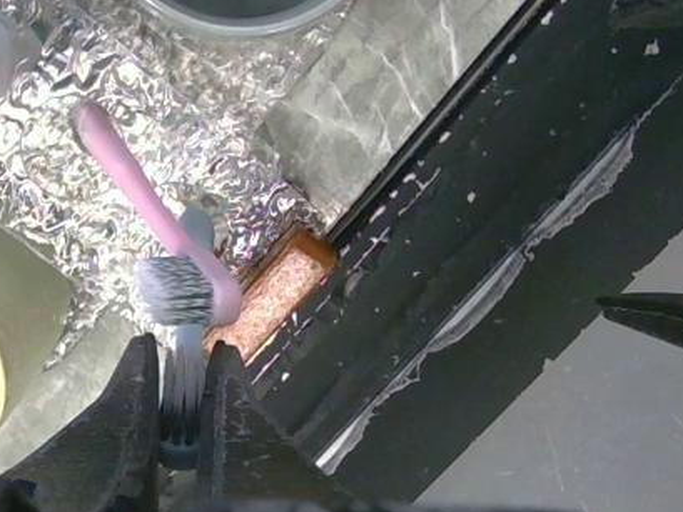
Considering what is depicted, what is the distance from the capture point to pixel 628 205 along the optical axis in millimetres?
340

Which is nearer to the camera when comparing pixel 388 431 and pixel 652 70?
pixel 652 70

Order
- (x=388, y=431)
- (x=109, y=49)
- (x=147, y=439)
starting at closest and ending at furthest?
1. (x=147, y=439)
2. (x=109, y=49)
3. (x=388, y=431)

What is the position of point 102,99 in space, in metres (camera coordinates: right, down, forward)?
(-0.078, -0.052, 0.228)

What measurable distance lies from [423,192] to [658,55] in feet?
0.36

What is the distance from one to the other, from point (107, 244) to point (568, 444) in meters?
0.26

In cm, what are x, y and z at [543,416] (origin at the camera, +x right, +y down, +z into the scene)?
(9.7, 7.9, 37.1)

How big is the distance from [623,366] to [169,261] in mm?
290

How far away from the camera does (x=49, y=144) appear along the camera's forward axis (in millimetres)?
229

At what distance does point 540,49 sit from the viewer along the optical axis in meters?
0.31

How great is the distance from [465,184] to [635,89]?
79mm

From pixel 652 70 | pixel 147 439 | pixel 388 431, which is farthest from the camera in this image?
pixel 388 431

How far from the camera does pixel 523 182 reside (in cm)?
33.2

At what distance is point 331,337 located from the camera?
34.2 cm

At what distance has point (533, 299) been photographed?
0.35 meters

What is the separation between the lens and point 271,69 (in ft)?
0.97

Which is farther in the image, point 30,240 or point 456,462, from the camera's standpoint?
point 456,462

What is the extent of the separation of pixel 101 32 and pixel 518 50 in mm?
175

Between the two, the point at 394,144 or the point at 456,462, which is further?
the point at 456,462

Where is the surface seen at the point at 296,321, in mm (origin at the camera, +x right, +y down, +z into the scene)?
(-22, 30, 336)

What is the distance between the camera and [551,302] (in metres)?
0.35

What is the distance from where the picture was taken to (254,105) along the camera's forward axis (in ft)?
0.99

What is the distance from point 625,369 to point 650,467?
0.06m
